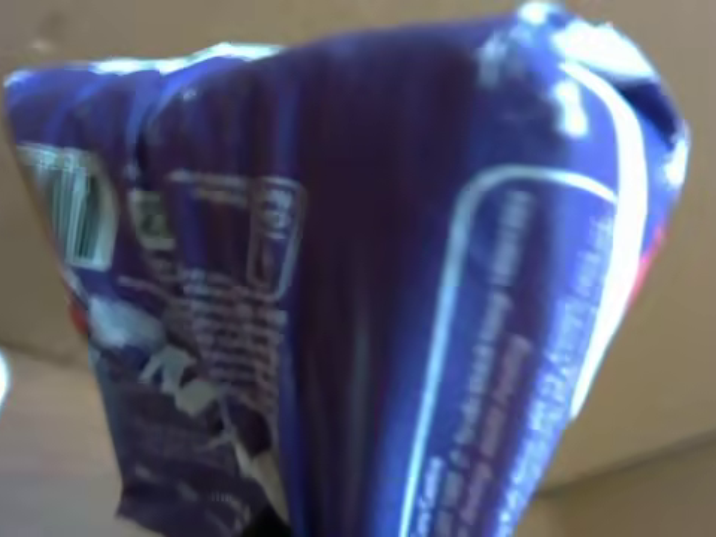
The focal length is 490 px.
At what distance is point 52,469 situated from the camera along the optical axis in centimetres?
31.6

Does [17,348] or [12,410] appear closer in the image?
[12,410]

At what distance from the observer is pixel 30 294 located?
337 millimetres

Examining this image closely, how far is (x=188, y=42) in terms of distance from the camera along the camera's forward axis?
21.7 centimetres

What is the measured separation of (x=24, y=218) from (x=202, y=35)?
6.42 inches

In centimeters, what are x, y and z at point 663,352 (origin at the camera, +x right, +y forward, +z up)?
(30.3, 46.9, -8.4)

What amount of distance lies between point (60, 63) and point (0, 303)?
0.198 m

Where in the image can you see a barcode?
[81,221]

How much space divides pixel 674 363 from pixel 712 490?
0.334 m

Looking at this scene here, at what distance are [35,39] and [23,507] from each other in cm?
26.5

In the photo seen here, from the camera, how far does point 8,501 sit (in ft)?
0.956

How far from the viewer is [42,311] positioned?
35.0 cm

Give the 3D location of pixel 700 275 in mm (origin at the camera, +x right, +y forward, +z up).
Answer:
(273, 375, -5)

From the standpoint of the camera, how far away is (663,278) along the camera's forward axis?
374 mm

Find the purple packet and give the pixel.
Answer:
(343,269)

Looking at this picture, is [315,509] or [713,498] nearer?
[315,509]

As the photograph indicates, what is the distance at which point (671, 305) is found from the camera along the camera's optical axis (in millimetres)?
405

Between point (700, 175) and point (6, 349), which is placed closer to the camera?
point (700, 175)

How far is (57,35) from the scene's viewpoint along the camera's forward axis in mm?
213
